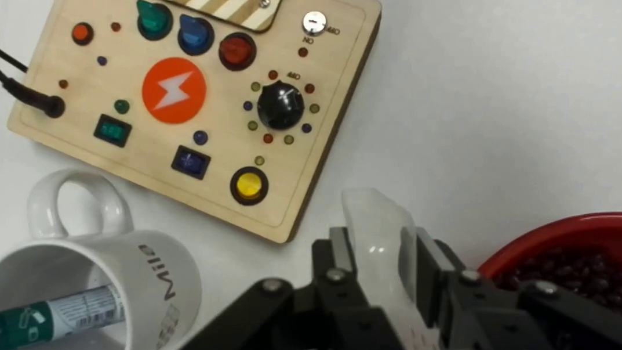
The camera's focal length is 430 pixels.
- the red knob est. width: 0.022 meters
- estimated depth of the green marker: 0.190 meters
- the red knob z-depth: 0.245 meters
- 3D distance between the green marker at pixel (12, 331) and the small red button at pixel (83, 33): 0.176 meters
